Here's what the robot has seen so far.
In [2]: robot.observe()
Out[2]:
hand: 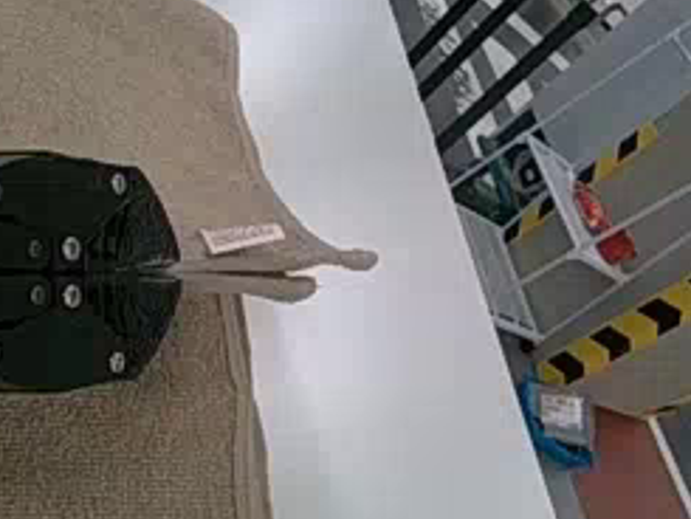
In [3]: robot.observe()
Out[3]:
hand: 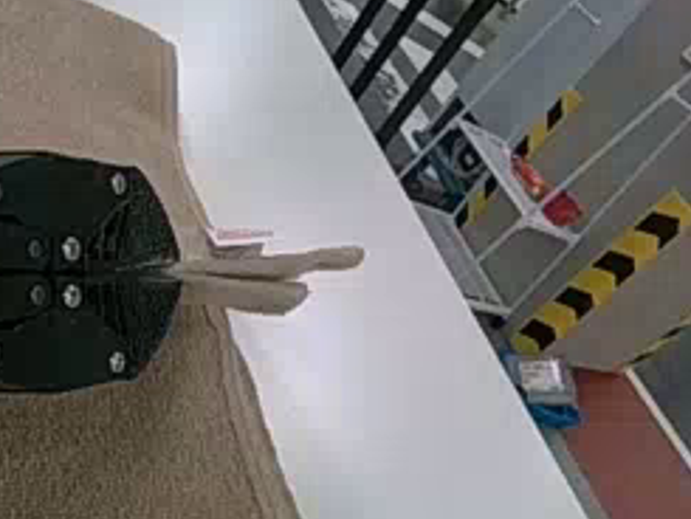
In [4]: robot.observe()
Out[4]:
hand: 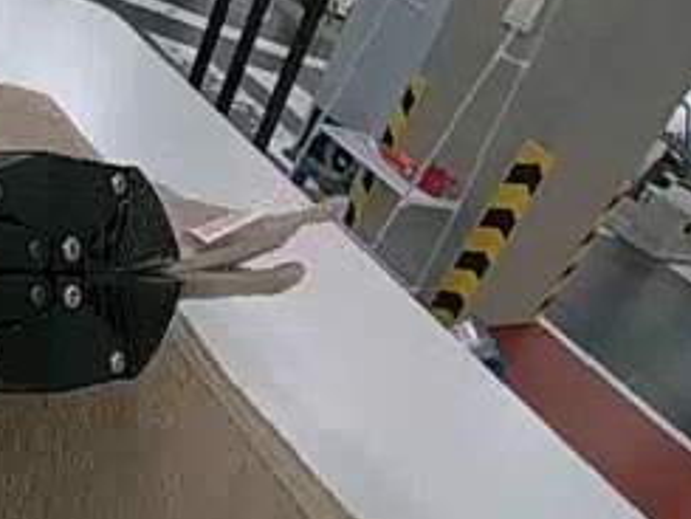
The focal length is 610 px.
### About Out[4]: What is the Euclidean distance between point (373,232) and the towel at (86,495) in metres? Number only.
2.409

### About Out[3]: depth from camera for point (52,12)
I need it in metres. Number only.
0.379

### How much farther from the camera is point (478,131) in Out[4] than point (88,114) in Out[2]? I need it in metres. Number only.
1.950

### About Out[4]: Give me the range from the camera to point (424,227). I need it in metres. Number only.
2.391

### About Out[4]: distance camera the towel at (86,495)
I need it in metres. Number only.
0.223

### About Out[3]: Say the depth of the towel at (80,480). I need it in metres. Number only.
0.218

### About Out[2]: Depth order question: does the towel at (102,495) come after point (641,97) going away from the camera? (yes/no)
No

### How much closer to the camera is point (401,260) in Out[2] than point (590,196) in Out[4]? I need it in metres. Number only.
2.030

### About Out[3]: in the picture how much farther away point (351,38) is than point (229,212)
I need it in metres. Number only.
1.774

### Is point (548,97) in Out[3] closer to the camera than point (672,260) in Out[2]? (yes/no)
No

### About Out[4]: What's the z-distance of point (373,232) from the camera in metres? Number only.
2.614

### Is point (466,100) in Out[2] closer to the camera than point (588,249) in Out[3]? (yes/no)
No

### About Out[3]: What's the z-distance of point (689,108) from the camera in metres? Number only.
1.739

